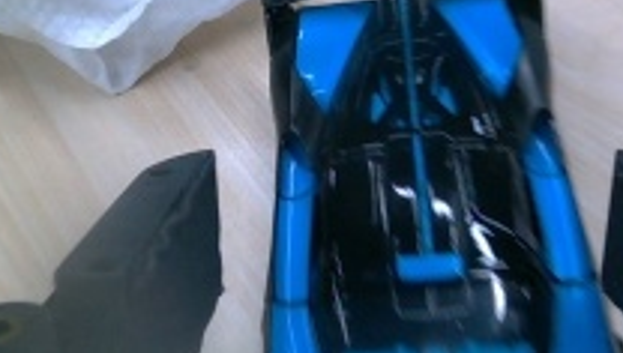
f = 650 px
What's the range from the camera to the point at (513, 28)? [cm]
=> 14.7 cm.
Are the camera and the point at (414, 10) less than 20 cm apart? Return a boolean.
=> True
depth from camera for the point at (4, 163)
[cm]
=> 19.0 cm.
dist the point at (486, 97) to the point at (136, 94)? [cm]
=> 10.7 cm.
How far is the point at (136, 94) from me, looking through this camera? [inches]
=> 7.7 in.
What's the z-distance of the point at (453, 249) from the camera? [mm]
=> 114 mm.
